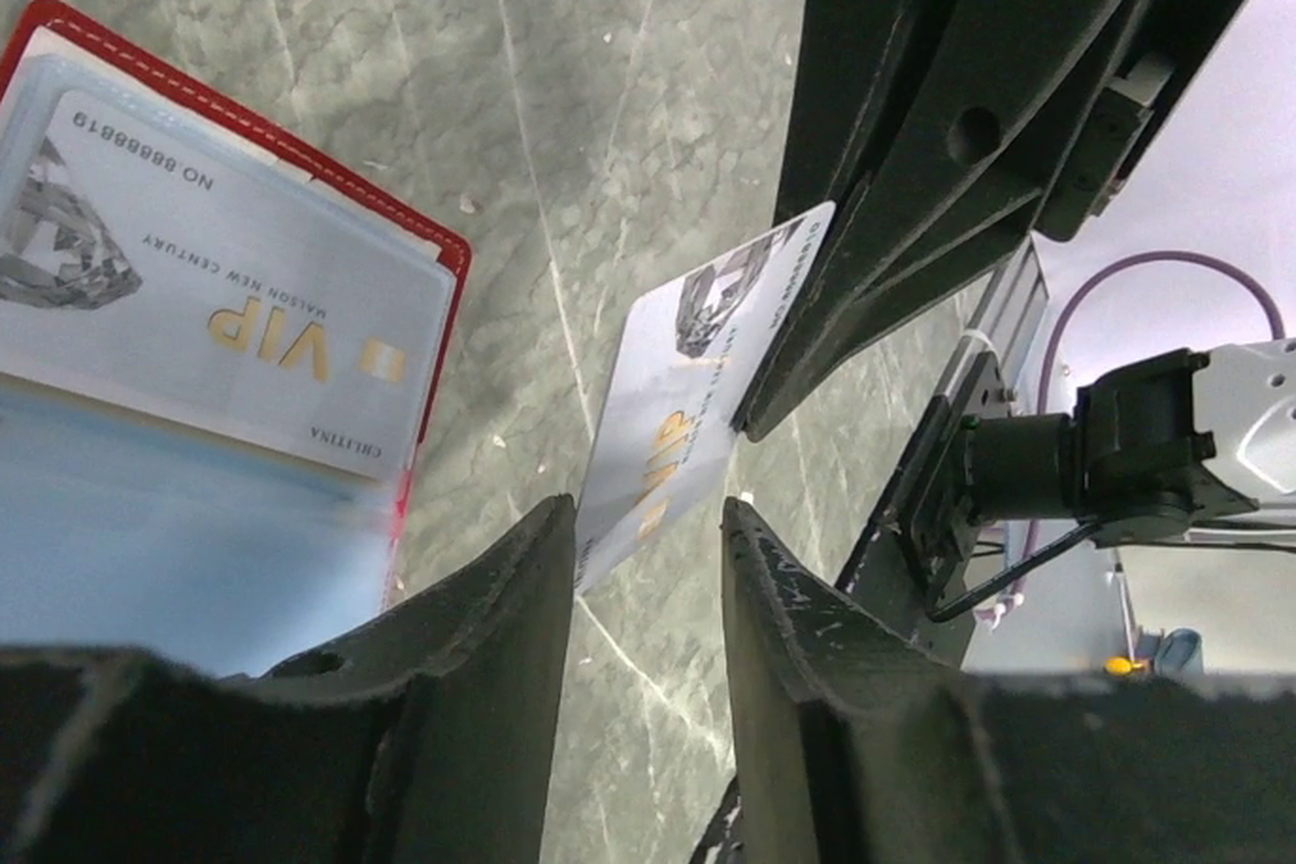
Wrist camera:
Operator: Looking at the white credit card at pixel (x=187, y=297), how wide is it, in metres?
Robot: Edge to edge, the white credit card at pixel (x=187, y=297) spans 0.056 metres.
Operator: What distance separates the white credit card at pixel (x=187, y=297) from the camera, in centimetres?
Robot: Measured from the camera, the white credit card at pixel (x=187, y=297) is 16.2 centimetres away.
